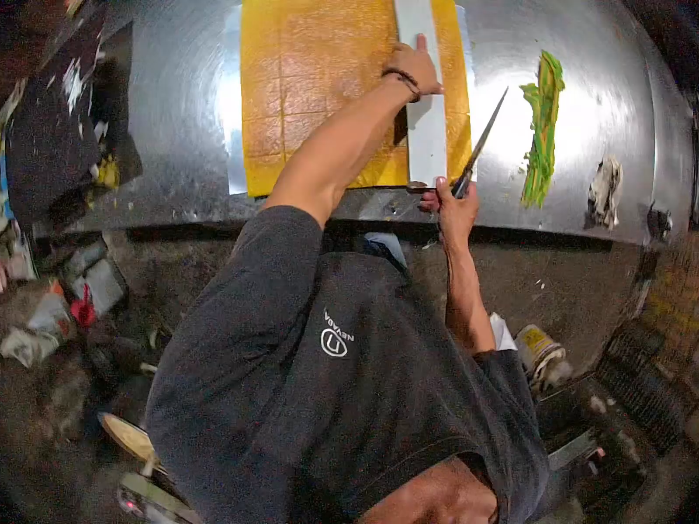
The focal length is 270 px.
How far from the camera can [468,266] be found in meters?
0.412

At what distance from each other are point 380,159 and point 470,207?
177mm

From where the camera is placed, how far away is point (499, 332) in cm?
153.3

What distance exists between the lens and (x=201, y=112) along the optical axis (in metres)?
0.395

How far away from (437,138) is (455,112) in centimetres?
7.2

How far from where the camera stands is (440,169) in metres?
0.438

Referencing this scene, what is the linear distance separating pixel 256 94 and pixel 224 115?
0.077 m

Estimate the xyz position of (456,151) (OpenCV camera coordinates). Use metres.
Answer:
(0.197, -0.203, 0.436)

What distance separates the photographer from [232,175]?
451mm

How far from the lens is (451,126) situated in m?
0.421

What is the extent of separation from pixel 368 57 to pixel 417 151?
0.195 meters

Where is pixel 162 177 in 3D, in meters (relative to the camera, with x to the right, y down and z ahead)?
(-0.379, -0.171, 0.429)

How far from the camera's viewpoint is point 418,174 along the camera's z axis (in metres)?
0.439

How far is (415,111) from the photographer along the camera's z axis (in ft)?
1.302

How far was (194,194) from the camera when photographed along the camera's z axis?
0.455 meters

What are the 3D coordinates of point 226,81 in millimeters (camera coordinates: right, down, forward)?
(-228, -334, 376)
